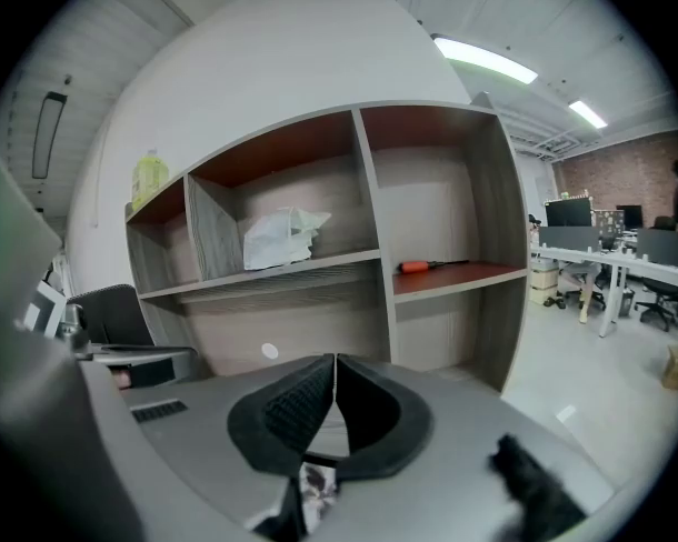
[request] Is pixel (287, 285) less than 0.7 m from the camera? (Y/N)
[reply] Y
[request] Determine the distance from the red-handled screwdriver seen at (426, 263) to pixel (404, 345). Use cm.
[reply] About 20.4 cm.
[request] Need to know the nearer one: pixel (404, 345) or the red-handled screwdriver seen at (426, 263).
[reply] Should be the red-handled screwdriver seen at (426, 263).
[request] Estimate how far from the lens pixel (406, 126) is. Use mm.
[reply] Approximately 222 mm.
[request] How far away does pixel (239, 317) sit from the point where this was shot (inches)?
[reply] Depth: 15.7 in.
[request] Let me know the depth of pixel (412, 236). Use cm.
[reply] Pixel (412, 236) sits about 32.9 cm away.
